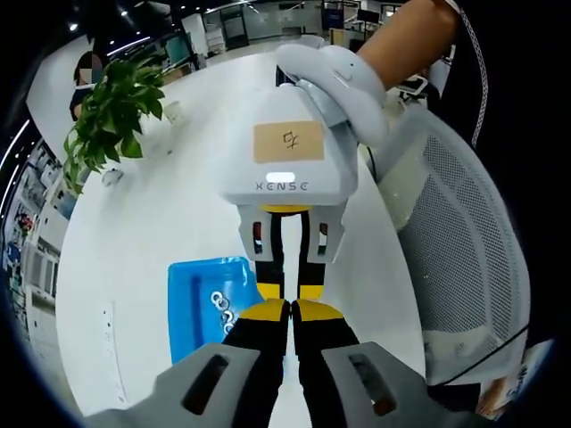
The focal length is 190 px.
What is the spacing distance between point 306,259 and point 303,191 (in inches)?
3.79

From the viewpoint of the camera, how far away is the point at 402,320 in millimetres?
200

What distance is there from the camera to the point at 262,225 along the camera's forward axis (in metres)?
0.15

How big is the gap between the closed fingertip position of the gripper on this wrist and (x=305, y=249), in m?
0.05

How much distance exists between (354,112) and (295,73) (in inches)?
1.19

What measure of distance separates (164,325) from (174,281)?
10.4 cm

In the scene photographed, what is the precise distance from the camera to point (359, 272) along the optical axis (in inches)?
9.73

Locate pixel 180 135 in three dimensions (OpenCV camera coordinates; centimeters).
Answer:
(-34.3, -24.9, 48.8)

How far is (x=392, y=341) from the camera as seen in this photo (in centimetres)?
18.7

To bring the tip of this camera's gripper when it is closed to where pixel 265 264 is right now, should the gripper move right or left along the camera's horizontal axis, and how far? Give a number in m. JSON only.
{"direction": "left", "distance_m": 0.023}

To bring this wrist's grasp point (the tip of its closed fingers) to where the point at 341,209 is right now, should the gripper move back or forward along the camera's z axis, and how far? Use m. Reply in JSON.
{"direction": "forward", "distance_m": 0.023}

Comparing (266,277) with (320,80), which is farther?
(266,277)

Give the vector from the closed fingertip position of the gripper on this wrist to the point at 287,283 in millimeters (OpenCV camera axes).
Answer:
(-5, 38, 135)

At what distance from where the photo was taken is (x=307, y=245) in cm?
15.1

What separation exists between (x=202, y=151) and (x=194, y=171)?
72 millimetres

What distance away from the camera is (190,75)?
103.5 cm

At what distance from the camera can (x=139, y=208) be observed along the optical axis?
357 millimetres

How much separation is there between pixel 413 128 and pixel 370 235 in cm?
19.9

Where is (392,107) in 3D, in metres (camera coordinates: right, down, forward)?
(1.226, -1.276, 1.732)

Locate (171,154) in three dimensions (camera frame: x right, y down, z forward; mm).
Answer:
(-334, -171, 442)

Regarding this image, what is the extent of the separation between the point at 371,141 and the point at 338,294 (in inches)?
8.63

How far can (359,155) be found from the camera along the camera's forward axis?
360 millimetres

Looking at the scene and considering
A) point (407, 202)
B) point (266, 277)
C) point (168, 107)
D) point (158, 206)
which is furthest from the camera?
point (168, 107)

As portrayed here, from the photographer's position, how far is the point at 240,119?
66 millimetres

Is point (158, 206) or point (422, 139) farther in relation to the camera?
point (158, 206)

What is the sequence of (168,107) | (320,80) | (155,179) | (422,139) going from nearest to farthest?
1. (320,80)
2. (422,139)
3. (155,179)
4. (168,107)

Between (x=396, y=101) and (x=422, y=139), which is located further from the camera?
(x=396, y=101)
